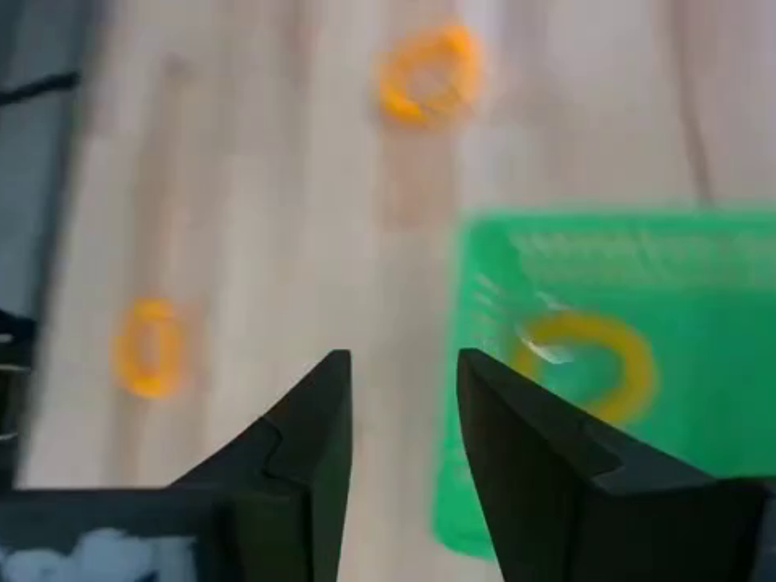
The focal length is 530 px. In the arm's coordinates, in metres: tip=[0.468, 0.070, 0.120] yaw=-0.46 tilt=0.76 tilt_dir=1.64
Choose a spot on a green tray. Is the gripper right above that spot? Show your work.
Green tray: at (746, 290)
Spot straight below the gripper: (519, 405)
Offset right in the image ~ 0.086 m
Offset up in the image ~ 0.039 m
Image right, in the arm's axes = (cos(yaw), sin(yaw)) = (cos(-0.46), sin(-0.46)) = (0.896, -0.444)
Image up, in the arm's axes = (-sin(yaw), cos(yaw)) = (0.444, 0.896)
Move = offset right * image right + offset up * image up = 0.086 * (0.896, -0.444) + 0.039 * (0.444, 0.896) = (0.094, -0.003) m
New position = tip + move = (0.468, 0.070) + (0.094, -0.003) = (0.562, 0.067) m
Length of the move = sqrt(0.094**2 + (-0.003)**2) = 0.094 m
Lined up (within 0.02 m)? 0.094 >= 0.02, so no
